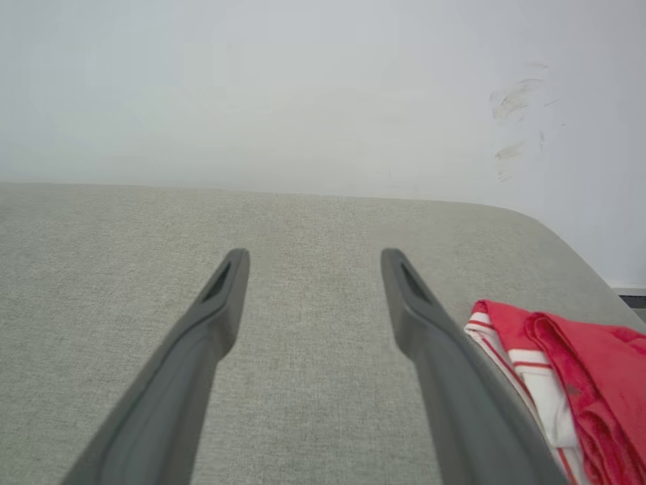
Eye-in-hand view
Along the viewing direction, how far away is the garment? Use millimetres. No need to be exact.
192 millimeters

